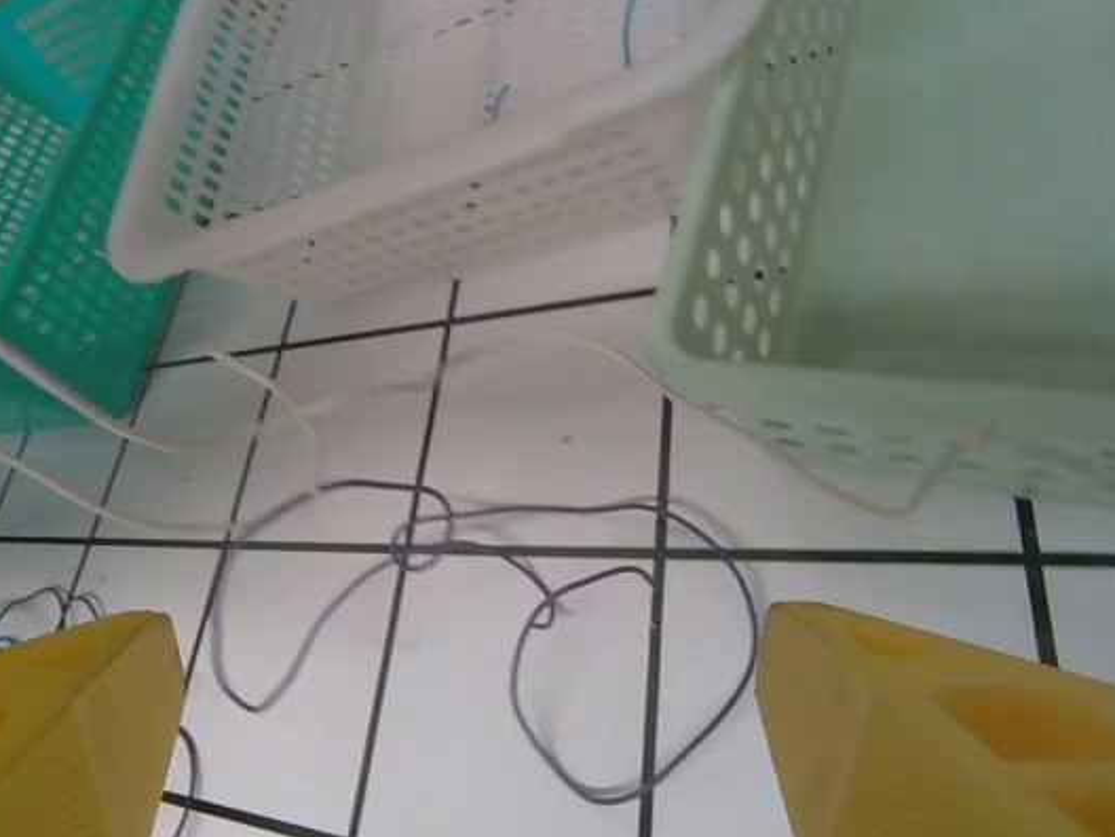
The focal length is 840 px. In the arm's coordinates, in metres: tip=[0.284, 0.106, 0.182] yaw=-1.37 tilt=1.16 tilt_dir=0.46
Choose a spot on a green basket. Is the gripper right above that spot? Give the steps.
Green basket: pixel (894, 282)
Where the gripper would land: (807, 813)
Gap right in the picture ≈ 0.065 m
Gap up in the picture ≈ 0.144 m
Picture right, in the arm's axes = (cos(yaw), sin(yaw)) = (cos(-1.37), sin(-1.37)) = (0.199, -0.980)
Picture up, in the arm's axes = (-sin(yaw), cos(yaw)) = (0.980, 0.199)
Move = gap right × picture right + gap up × picture up = 0.065 × (0.199, -0.980) + 0.144 × (0.980, 0.199) = (0.154, -0.035) m
Goal = tip + move = (0.284, 0.106) + (0.154, -0.035) = (0.438, 0.071) m
Distance to move = √(0.154² + (-0.035)²) = 0.158 m
Lined up (within 0.02 m)? 0.158 ≥ 0.02, so no
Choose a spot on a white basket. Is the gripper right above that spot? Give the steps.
White basket: pixel (387, 106)
Where the gripper would land: (807, 813)
Gap right in the picture ≈ -0.132 m
Gap up in the picture ≈ 0.348 m
Picture right, in the arm's axes = (cos(yaw), sin(yaw)) = (cos(-1.37), sin(-1.37)) = (0.199, -0.980)
Picture up, in the arm's axes = (-sin(yaw), cos(yaw)) = (0.980, 0.199)
Move = gap right × picture right + gap up × picture up = -0.132 × (0.199, -0.980) + 0.348 × (0.980, 0.199) = (0.315, 0.199) m
Goal = tip + move = (0.284, 0.106) + (0.315, 0.199) = (0.599, 0.305) m
Distance to move = √(0.315² + 0.199²) = 0.373 m
Lined up (within 0.02 m)? 0.373 ≥ 0.02, so no
